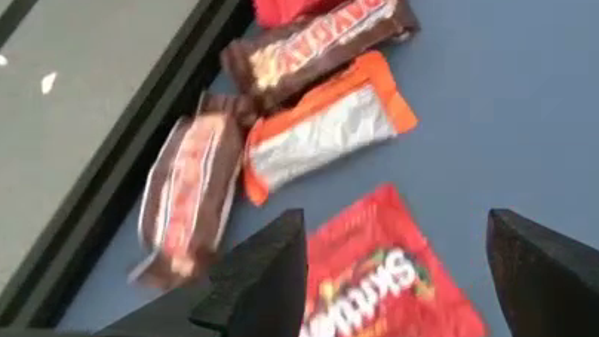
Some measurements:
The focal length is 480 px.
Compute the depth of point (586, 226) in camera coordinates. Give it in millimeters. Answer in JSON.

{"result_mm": 186}

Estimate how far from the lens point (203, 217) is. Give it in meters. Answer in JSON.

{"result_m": 0.20}

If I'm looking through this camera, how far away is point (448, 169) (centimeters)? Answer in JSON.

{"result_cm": 20}

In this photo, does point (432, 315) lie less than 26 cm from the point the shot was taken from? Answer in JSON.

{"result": true}

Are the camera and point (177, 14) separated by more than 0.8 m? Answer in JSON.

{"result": true}

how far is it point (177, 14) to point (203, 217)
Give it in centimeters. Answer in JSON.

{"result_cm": 118}

